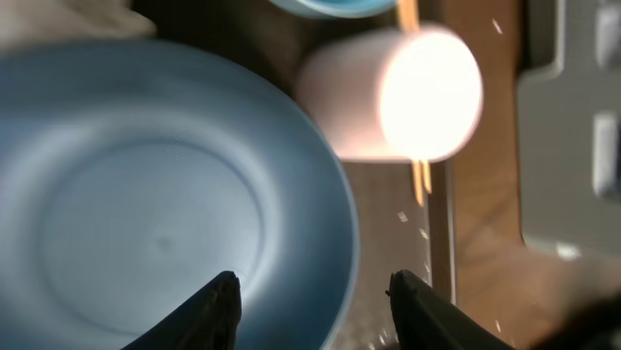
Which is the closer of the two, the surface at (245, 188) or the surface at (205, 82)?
The surface at (205, 82).

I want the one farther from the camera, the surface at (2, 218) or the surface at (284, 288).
The surface at (284, 288).

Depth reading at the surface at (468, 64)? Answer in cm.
13.6 cm.

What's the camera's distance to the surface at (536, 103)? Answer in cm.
25.7 cm.

